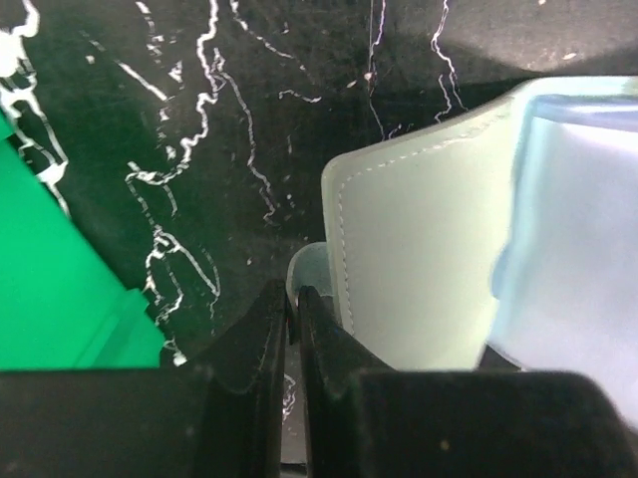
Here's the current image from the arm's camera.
Operator: camera to the surface at (208, 79) distance pls
I need it in cm.
Robot: 14
Operator: From this vantage point, how far off is the surface at (525, 174)? I need it in cm.
Robot: 13
Operator: Which is the more faraway one, the surface at (71, 203) or the surface at (492, 24)?
Robot: surface at (71, 203)
Operator: What's the as-the-crow-flies distance from the surface at (525, 174) to the surface at (336, 232)? I need it in cm.
Robot: 6
Operator: What's the camera depth reading for the surface at (487, 84)? I need it in cm.
Robot: 13
